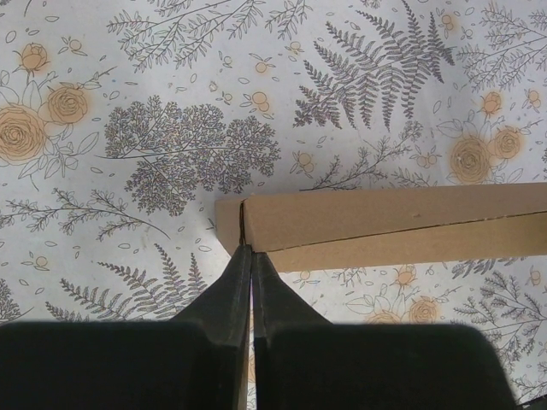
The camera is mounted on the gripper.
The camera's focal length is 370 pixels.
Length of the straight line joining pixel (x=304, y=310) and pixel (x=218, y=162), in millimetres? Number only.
212
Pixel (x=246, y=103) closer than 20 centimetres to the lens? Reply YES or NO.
NO
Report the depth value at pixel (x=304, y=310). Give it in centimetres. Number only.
8.6
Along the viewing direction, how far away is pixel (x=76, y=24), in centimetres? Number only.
26.0
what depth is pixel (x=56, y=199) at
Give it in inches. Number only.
10.2
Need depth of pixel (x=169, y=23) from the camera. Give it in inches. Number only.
10.8
